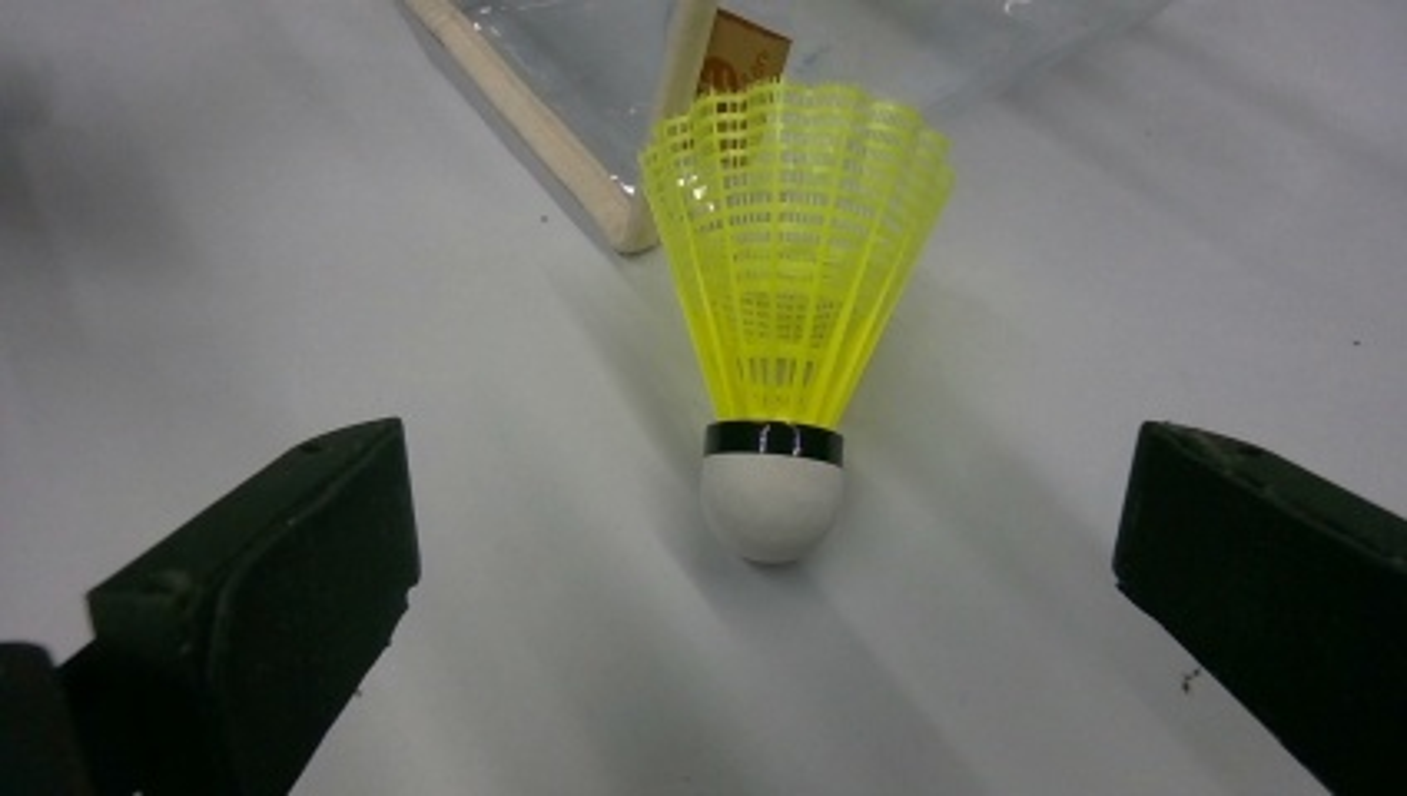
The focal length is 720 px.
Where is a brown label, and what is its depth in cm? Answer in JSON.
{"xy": [744, 58], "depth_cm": 15.3}
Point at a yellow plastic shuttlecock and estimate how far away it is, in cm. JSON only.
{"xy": [798, 174], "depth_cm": 12.8}
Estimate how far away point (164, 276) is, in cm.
18.1
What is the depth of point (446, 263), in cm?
18.3
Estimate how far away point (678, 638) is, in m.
0.136
